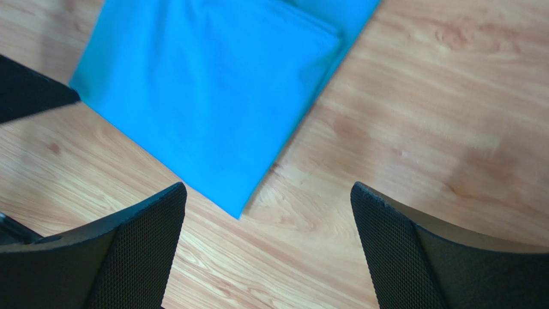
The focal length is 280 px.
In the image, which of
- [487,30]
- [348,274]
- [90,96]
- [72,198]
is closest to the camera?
[487,30]

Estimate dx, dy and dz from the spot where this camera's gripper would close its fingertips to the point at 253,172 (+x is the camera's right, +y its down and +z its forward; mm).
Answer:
(-16, 0, 106)

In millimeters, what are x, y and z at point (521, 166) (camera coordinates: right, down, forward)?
(197, 10, 215)

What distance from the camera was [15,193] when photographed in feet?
1.14

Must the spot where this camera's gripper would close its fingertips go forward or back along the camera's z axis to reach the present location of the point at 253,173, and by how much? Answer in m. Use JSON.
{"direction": "forward", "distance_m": 0.106}

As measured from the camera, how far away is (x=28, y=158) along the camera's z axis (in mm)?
334

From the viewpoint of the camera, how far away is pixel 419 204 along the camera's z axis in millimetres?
236

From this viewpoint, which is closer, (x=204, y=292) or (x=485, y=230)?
(x=485, y=230)

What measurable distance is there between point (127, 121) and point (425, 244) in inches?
11.28

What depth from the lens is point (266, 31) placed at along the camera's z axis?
23.7 cm

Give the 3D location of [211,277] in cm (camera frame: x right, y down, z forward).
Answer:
(-6.4, 13.2, 29.3)

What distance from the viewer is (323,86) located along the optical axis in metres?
0.24

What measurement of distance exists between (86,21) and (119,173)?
16.7 cm

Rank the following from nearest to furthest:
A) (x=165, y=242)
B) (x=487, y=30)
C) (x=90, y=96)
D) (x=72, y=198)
(x=165, y=242)
(x=487, y=30)
(x=90, y=96)
(x=72, y=198)

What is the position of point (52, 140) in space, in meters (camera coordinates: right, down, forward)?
(-0.257, -0.015, 0.322)

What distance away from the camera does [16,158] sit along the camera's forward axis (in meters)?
0.34

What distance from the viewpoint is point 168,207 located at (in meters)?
0.12

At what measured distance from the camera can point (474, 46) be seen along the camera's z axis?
21.3cm

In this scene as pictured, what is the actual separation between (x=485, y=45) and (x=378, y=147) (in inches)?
4.37

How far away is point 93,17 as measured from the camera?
0.29 m

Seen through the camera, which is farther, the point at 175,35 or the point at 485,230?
the point at 175,35

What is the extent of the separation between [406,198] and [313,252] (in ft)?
0.32

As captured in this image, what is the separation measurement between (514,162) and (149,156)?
1.086 ft

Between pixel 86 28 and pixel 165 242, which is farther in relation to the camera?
pixel 86 28

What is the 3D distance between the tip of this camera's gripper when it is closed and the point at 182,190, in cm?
4.6

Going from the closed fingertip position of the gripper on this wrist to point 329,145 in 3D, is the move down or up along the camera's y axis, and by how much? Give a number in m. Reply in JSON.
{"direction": "up", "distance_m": 0.025}

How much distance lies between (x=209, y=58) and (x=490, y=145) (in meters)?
0.25
